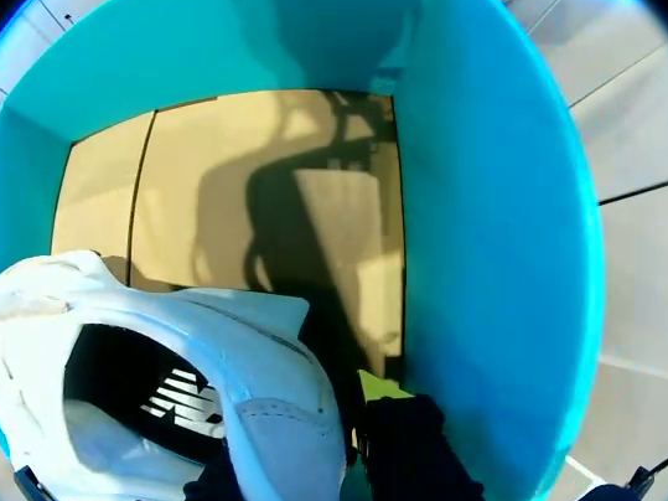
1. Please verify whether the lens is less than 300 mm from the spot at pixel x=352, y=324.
Yes.
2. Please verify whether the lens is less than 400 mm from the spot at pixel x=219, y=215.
Yes.
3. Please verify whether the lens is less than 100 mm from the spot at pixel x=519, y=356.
Yes.
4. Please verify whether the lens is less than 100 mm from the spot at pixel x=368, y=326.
No.
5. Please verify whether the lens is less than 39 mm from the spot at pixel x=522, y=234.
No.
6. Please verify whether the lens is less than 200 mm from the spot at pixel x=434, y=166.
Yes.
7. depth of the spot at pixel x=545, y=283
About 52 mm.
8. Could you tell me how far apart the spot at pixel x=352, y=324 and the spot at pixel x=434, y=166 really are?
About 109 mm.
